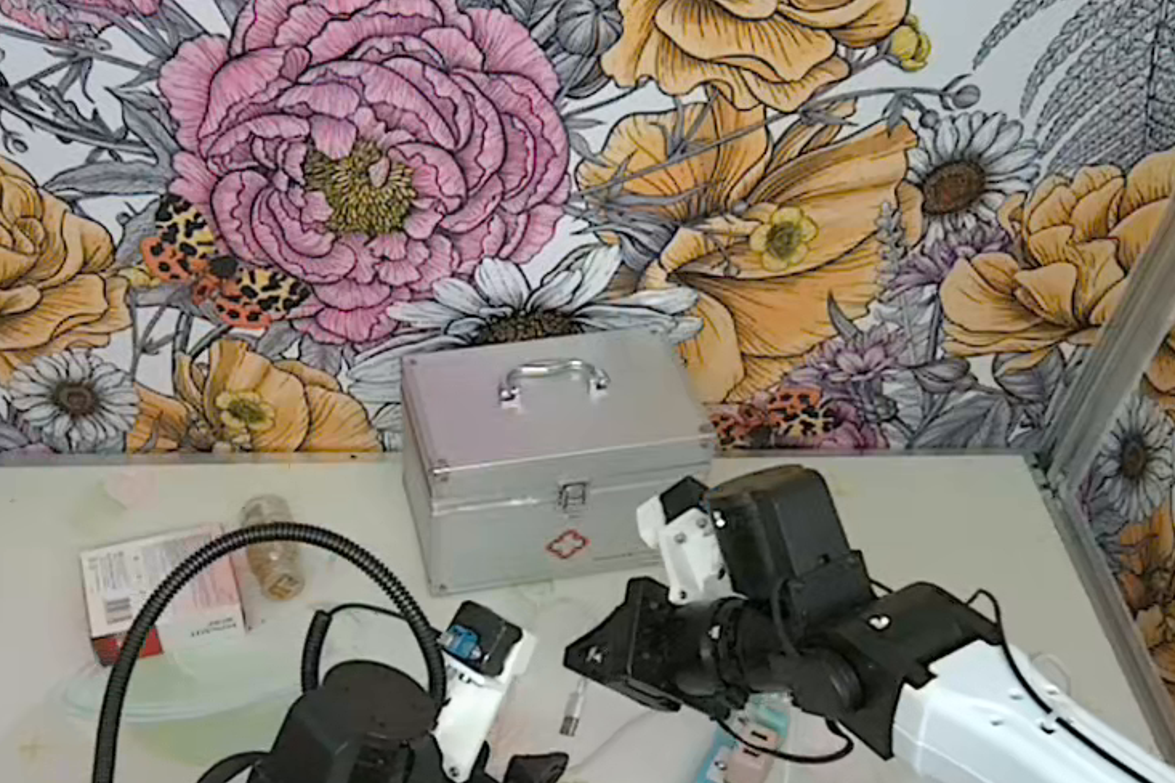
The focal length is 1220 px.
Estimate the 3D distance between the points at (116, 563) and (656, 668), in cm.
56.0
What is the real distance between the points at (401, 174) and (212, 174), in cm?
15.9
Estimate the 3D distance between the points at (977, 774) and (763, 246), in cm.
65.4
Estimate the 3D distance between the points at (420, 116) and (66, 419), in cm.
49.4
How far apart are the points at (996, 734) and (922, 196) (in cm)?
65.8
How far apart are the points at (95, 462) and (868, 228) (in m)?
0.79
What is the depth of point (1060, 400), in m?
1.23
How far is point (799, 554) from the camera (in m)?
0.65
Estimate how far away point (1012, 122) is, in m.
1.00
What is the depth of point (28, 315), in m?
1.14
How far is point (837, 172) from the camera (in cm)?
102.6
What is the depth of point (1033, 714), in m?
0.55
